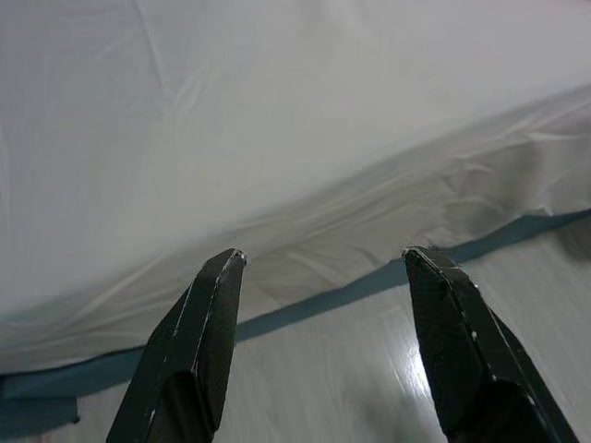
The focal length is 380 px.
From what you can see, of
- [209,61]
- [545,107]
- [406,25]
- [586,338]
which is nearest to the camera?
[545,107]

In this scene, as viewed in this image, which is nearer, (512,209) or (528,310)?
(512,209)

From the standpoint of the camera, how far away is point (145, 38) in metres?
0.500

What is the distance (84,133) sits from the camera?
45.2 cm

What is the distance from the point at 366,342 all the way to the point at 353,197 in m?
0.420

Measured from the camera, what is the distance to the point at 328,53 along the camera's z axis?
0.408 metres

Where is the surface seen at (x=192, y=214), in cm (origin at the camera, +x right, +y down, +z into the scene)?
(-10.5, -0.5, 36.9)

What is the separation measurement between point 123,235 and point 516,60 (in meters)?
0.436

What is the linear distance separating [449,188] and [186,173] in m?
0.282

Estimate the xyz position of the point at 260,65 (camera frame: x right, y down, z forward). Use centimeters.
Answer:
(-4.2, -17.9, 42.5)

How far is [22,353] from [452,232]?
55.1 cm

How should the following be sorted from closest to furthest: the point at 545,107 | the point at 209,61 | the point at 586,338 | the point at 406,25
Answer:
the point at 545,107, the point at 406,25, the point at 209,61, the point at 586,338

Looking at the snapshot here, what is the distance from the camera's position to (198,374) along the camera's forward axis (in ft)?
0.221

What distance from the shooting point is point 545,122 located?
0.356m

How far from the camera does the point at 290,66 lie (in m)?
0.413

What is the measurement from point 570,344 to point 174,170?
0.712m

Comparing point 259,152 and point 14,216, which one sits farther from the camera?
point 14,216

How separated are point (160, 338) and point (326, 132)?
323mm

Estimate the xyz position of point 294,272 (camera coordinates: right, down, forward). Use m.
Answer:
(-0.004, 0.063, 0.439)

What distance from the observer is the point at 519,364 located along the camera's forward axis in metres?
0.067

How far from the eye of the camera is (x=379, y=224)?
406mm

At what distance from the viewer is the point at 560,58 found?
0.357 metres

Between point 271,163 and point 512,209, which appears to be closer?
point 271,163
